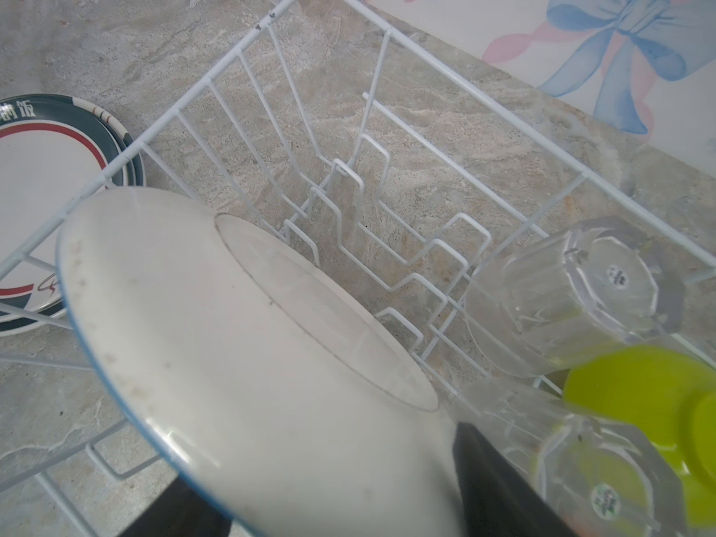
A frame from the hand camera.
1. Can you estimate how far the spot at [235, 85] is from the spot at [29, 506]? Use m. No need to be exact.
About 0.37 m.
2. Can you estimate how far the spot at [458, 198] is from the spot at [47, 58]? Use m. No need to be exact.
About 0.44 m.
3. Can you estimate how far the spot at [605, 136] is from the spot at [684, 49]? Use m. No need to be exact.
About 0.07 m.
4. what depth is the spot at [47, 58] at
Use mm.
About 296 mm.
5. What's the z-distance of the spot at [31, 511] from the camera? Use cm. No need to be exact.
About 21 cm.
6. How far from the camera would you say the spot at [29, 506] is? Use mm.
About 207 mm.
